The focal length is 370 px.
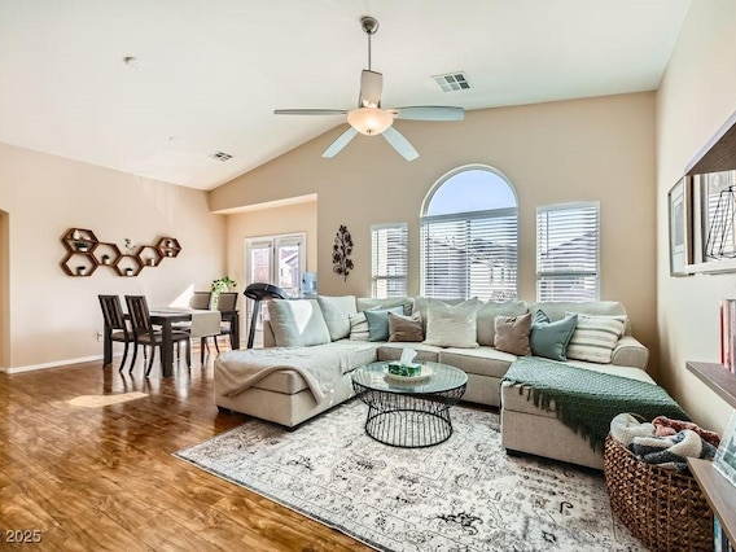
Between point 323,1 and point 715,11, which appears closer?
point 715,11

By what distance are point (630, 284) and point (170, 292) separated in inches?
271

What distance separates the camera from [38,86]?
370 cm

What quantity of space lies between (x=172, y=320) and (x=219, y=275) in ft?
9.44

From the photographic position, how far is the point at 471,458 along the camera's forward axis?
7.97 ft

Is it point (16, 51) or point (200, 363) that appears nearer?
point (16, 51)

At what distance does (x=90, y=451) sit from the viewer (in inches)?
103

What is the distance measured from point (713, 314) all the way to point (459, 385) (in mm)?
1583

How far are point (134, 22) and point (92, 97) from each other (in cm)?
143

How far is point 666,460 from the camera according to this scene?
1.58m

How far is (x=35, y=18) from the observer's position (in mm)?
2901

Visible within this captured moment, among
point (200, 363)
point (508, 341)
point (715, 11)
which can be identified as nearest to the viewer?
point (715, 11)

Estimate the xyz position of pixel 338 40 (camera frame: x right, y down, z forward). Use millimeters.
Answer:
(-253, -2089, 3259)

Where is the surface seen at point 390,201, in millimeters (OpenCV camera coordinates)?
(324, -1034, 5061)

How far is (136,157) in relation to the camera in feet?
17.9

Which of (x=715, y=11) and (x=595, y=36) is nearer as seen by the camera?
(x=715, y=11)

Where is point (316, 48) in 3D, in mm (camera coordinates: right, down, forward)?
(-463, -2088, 3377)

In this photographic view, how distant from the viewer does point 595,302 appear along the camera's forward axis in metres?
3.67

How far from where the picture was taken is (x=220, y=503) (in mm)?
2008

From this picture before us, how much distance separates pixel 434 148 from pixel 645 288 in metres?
2.88

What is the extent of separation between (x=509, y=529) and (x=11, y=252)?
20.6 feet

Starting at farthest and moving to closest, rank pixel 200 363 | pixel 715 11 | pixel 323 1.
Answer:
pixel 200 363 → pixel 323 1 → pixel 715 11

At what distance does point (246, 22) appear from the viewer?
3.03 m
